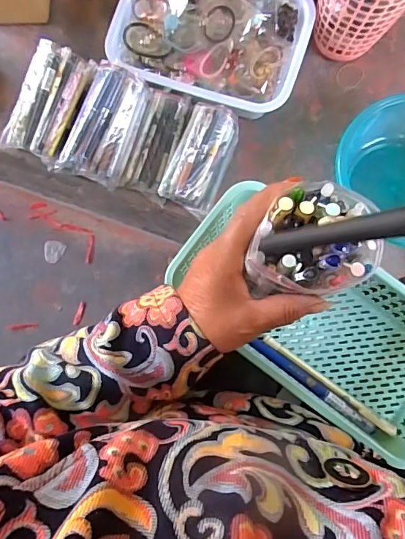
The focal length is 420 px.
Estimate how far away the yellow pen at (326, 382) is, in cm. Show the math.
Edges: (263, 338), (396, 435)
Actual size parallel to the image plane ≈ 15.1 cm
Apparent size = √((396 − 263)² + (435 − 338)²) = 165 px
Depth = focal length × actual size / apparent size = 420 × 15.1 / 165 = 38.4 cm
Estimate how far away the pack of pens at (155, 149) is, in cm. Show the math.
Edges: (174, 94), (139, 191)
Actual size parallel to the image plane ≈ 16.0 cm
Apparent size = √((174 − 139)² + (191 − 94)²) = 103 px
Depth = focal length × actual size / apparent size = 420 × 16.0 / 103 = 65.2 cm
